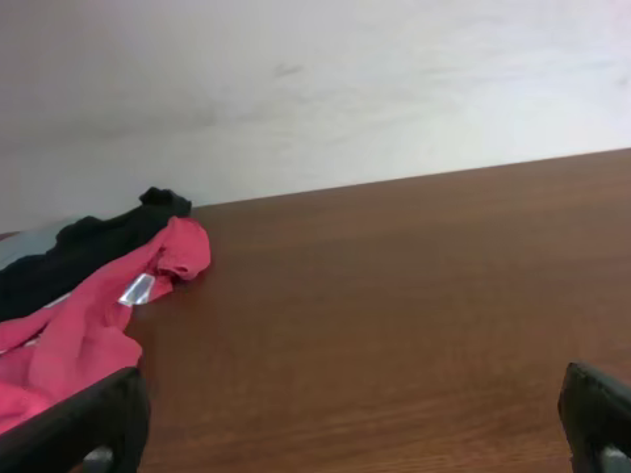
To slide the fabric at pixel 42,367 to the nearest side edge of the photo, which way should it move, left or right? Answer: Left.
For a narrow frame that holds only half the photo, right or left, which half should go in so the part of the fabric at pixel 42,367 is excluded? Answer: Right.
